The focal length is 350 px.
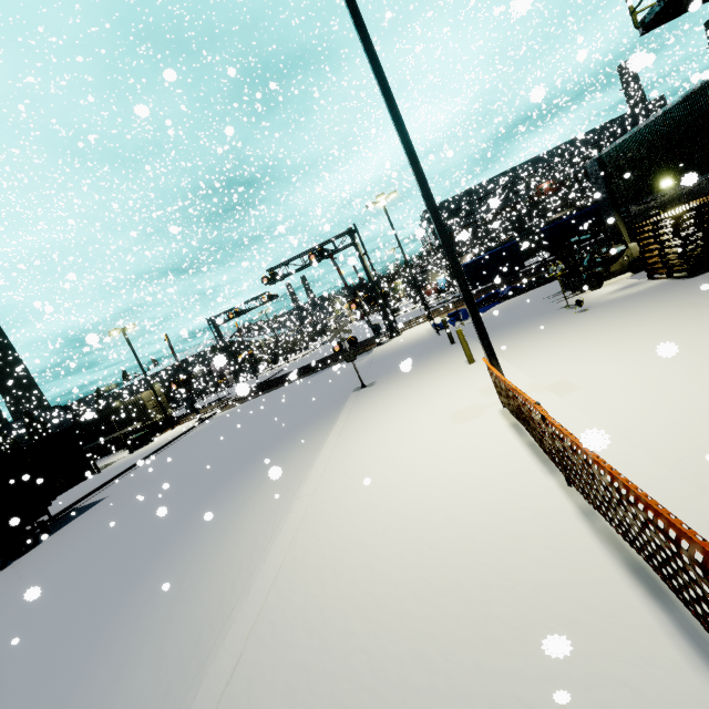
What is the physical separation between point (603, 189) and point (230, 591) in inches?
797

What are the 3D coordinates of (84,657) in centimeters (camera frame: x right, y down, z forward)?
(-422, 474, 554)

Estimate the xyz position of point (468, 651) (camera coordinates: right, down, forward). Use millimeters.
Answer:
(933, 2445, 2914)

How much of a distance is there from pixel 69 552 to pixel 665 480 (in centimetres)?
1499

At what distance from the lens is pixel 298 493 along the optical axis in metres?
7.82

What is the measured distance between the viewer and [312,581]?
15.0 ft

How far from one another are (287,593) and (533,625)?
296 cm

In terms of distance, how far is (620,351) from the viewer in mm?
7688

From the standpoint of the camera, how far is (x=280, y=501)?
8016mm

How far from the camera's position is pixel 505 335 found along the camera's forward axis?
1357 cm

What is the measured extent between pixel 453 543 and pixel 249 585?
3252 mm

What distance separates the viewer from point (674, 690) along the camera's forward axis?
7.18ft

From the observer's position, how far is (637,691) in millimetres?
2248

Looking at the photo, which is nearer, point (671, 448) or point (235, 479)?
point (671, 448)

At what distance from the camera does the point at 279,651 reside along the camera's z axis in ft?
12.2

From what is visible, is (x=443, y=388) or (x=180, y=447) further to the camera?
(x=180, y=447)

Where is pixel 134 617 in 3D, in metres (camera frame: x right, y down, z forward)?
(-3.73, 4.46, 6.01)

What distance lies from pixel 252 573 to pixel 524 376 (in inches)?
271

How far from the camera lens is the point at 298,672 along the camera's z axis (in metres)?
3.38

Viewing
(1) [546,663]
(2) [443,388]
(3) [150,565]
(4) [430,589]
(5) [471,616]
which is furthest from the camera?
(2) [443,388]

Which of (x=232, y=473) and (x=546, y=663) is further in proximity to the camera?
(x=232, y=473)

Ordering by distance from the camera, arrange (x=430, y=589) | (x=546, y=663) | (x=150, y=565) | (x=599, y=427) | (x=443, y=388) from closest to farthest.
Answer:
(x=546, y=663) < (x=430, y=589) < (x=599, y=427) < (x=150, y=565) < (x=443, y=388)

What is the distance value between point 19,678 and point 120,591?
1.65 meters
